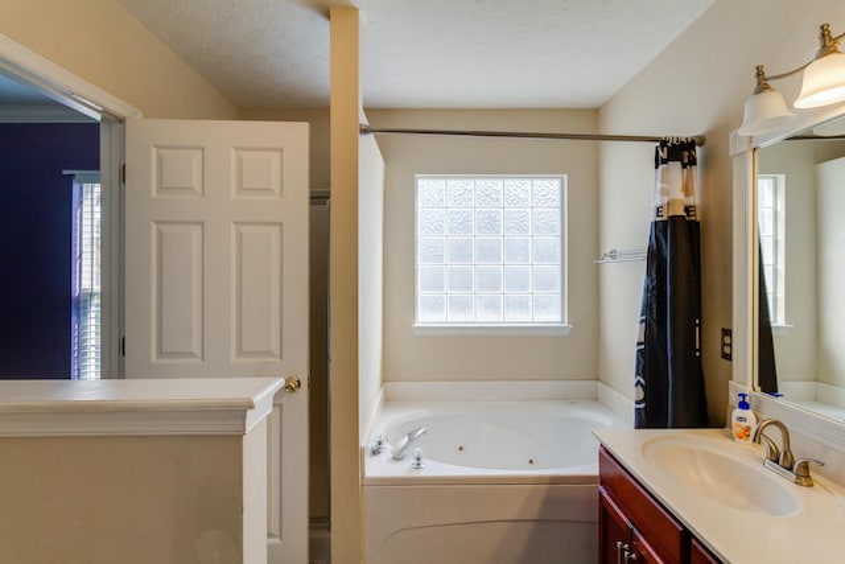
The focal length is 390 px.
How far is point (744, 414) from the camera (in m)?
1.340
